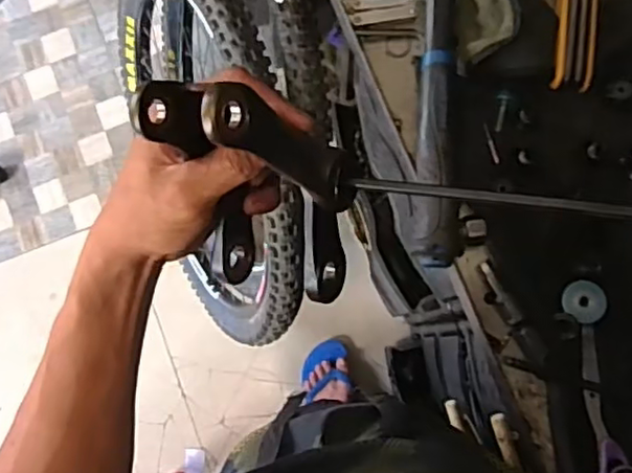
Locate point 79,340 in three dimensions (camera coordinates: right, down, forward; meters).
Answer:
(-0.142, 0.062, 0.402)

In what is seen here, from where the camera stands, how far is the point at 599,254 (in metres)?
0.592

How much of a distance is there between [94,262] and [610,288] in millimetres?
440

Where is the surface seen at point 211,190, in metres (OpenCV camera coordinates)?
(-0.057, -0.025, 0.365)

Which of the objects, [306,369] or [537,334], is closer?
[537,334]

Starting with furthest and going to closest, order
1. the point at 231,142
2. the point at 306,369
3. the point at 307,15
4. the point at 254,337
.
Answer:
1. the point at 306,369
2. the point at 254,337
3. the point at 307,15
4. the point at 231,142

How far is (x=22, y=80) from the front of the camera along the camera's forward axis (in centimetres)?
159.5

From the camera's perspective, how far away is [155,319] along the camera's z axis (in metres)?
1.431

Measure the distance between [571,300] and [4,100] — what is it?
56.43 inches

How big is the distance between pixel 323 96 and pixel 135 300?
54.6 cm

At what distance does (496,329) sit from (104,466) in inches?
13.78

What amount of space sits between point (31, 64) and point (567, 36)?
1.356 meters

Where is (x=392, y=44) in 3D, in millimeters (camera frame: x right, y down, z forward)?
(74, -185, 645)

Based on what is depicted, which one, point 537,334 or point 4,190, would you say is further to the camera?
point 4,190

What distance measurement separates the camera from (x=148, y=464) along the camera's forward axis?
140.2cm

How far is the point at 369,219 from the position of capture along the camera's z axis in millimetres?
887

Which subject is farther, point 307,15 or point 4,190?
point 4,190

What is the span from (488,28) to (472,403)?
445mm

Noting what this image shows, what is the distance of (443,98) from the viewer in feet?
1.927

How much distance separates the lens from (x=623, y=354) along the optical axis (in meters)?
0.596

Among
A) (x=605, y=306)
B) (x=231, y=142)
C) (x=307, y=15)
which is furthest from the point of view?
(x=307, y=15)

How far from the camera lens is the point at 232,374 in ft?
4.731

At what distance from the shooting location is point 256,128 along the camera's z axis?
324 mm
